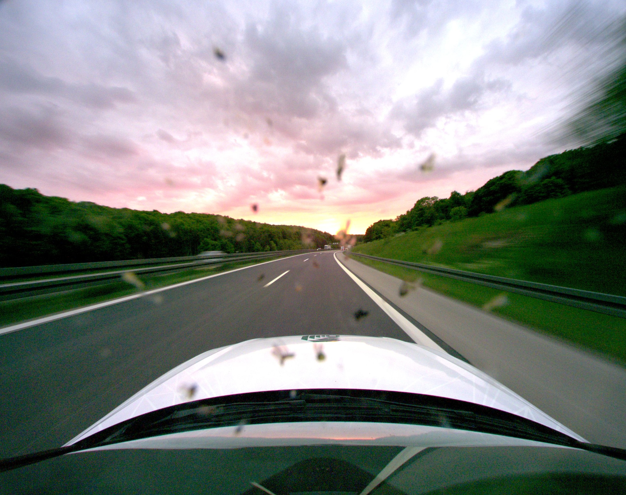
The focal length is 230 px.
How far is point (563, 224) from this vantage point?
9.61 metres

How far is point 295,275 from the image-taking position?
42.8ft

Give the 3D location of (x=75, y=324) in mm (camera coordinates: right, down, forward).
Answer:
(-4976, 1584, 4820)

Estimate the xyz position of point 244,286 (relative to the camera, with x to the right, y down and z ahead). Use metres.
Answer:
(-2.96, 1.62, 9.53)

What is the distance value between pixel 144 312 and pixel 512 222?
15431 mm

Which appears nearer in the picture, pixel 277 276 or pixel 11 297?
pixel 11 297

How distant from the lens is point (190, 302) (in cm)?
672

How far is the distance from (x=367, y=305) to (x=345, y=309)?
722 mm

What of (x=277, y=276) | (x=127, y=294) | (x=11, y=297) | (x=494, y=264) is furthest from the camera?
(x=277, y=276)

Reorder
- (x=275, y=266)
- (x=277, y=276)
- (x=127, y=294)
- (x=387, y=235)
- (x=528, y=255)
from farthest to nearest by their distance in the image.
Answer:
(x=387, y=235), (x=275, y=266), (x=277, y=276), (x=528, y=255), (x=127, y=294)

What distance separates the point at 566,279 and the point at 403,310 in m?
5.42

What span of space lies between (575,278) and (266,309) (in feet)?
28.3

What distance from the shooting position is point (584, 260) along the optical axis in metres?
7.15

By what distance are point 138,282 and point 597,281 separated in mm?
15087

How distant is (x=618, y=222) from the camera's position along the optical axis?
731cm

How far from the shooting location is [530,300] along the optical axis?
564cm

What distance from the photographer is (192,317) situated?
5.27 meters

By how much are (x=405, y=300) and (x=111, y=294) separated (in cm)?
964

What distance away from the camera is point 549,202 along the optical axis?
47.0 feet

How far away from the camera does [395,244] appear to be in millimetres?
30004

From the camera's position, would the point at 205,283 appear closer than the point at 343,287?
No

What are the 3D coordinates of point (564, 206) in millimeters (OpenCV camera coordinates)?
(11844, -1871, 11225)

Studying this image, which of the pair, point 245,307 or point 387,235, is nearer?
point 245,307
